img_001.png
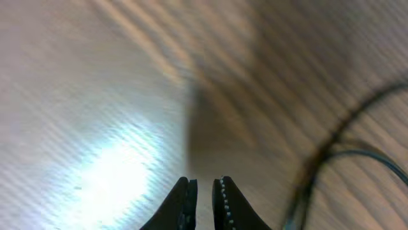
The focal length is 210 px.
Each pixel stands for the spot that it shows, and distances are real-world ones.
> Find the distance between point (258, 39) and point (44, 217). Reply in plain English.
Just about 188 mm.
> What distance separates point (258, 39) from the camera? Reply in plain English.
135 mm from the camera.
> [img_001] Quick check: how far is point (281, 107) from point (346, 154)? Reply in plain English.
My estimate is 60 mm.
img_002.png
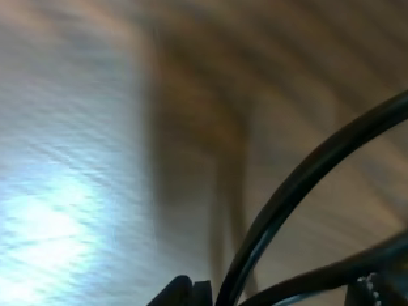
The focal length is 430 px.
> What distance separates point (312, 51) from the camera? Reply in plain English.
It's 123 mm away.
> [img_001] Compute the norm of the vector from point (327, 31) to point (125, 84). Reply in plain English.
Estimated: 137 mm.
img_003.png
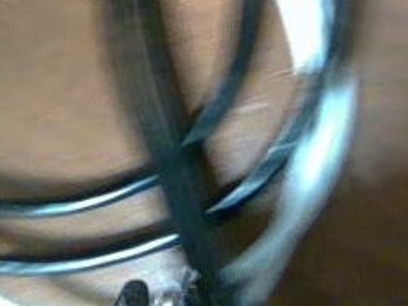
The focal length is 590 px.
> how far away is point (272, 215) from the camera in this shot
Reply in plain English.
Around 107 mm.
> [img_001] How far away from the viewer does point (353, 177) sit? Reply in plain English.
Its depth is about 147 mm.
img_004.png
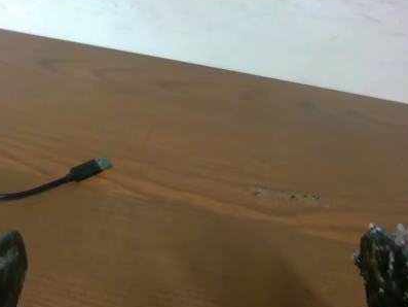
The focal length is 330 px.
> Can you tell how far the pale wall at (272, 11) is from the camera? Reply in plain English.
About 519 mm.
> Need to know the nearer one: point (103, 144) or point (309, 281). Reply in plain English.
Point (309, 281) is closer.
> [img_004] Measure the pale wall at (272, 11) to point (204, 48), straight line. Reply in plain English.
Around 123 mm.
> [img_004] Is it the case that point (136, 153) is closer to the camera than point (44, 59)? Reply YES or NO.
YES.
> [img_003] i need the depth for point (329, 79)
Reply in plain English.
The depth is 105 mm.
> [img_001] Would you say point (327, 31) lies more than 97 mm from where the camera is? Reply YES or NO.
YES.
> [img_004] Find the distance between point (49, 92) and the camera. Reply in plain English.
About 435 mm from the camera.
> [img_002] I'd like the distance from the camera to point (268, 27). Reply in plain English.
Roughly 121 mm from the viewpoint.
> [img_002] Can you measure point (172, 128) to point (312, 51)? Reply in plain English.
About 47 mm, straight-line.
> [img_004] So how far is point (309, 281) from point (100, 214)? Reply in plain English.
About 183 mm, straight-line.
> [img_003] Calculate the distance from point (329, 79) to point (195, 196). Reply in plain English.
Somewhere around 33 mm.
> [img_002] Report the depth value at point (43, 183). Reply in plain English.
The camera is 130 mm from point (43, 183).
